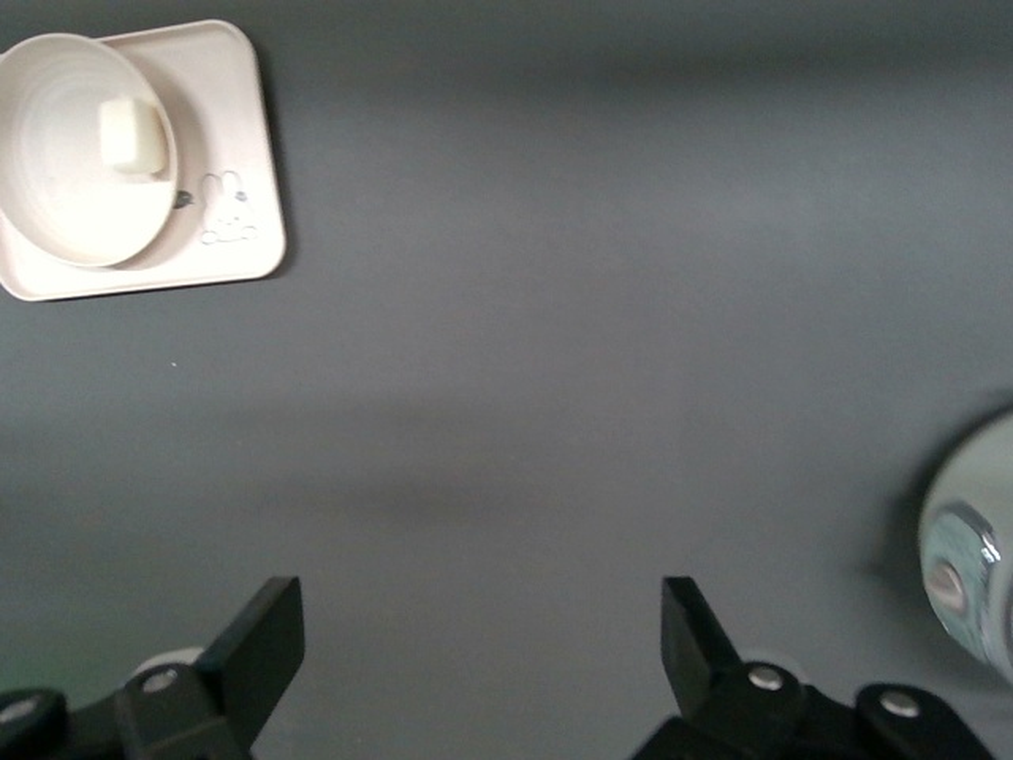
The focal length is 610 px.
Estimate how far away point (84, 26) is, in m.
0.553
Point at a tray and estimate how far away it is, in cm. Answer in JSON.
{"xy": [239, 159], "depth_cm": 55.5}
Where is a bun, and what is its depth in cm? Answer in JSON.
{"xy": [132, 132], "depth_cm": 54.1}
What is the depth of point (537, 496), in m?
0.590
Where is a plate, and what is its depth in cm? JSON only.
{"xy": [54, 176], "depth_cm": 58.3}
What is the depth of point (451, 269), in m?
0.554
